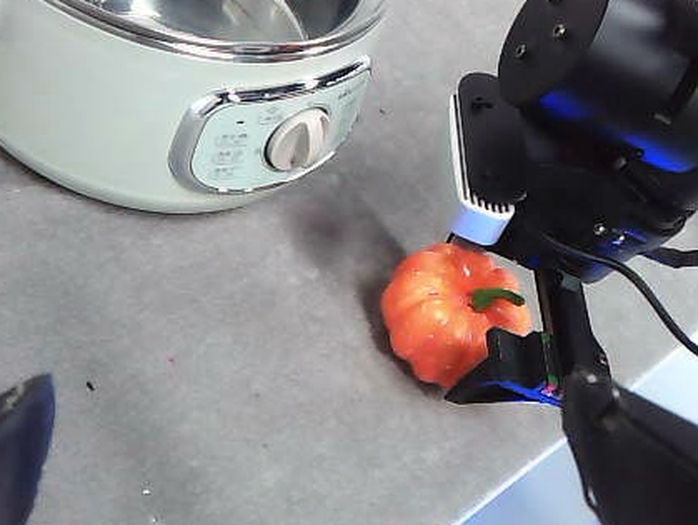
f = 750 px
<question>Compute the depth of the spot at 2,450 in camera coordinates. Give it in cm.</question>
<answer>10.8 cm.</answer>
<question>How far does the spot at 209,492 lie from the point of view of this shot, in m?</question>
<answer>0.366 m.</answer>
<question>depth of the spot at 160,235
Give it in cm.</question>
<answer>43.8 cm.</answer>
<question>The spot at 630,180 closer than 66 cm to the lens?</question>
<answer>Yes.</answer>
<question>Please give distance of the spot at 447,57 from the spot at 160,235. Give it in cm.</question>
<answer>31.2 cm.</answer>
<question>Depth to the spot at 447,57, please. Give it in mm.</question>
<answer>630 mm.</answer>
